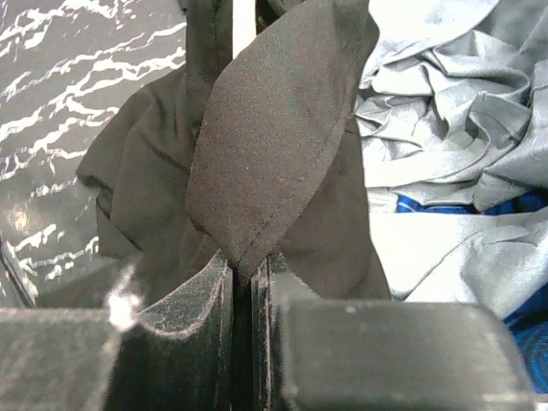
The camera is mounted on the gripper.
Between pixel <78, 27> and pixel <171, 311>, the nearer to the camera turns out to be pixel <171, 311>.
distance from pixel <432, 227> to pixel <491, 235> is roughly 5.5 cm
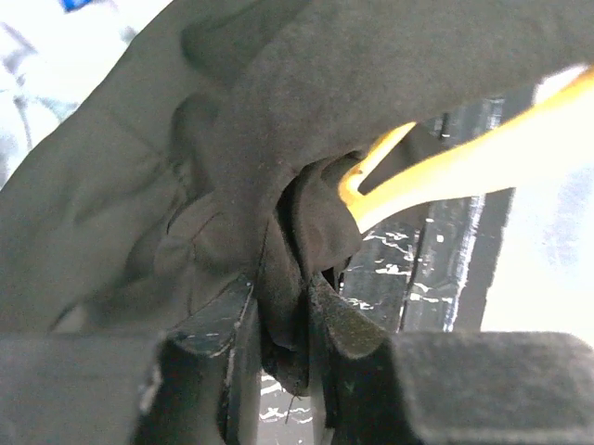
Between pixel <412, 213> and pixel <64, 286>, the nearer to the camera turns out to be pixel <64, 286>.
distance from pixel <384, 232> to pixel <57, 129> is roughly 32.3 cm
